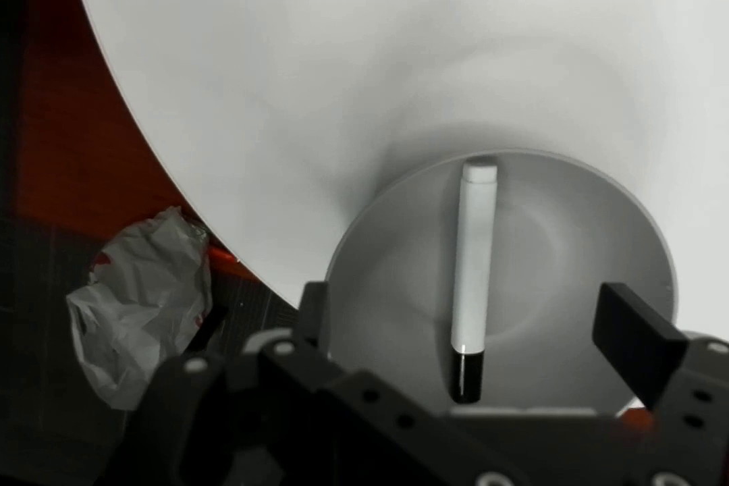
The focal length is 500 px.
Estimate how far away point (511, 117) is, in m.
0.273
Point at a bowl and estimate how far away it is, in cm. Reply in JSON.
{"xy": [546, 284], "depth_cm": 29.7}
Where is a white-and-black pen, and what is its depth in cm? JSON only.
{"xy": [473, 270], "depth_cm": 25.8}
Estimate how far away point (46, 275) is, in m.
1.165
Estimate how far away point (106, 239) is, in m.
1.124
